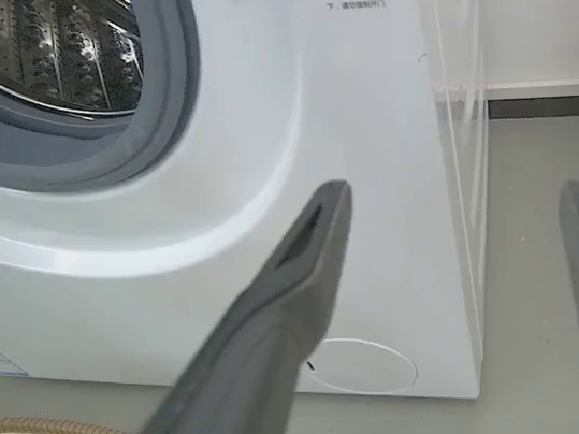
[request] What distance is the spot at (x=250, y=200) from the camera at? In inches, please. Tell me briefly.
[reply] From the viewpoint of this photo, the spot at (x=250, y=200) is 16.1 inches away.
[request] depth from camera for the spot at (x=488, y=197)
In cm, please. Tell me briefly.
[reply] From the viewpoint of this photo, the spot at (x=488, y=197) is 74.9 centimeters away.
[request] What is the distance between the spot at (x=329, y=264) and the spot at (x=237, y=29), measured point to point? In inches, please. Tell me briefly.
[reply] Taking depth into account, the spot at (x=329, y=264) and the spot at (x=237, y=29) are 9.8 inches apart.
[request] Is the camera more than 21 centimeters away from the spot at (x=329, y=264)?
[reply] No.
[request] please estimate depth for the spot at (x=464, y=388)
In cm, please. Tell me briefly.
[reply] The range from the camera to the spot at (x=464, y=388) is 51.2 centimeters.
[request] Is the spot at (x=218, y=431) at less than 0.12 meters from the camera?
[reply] Yes.
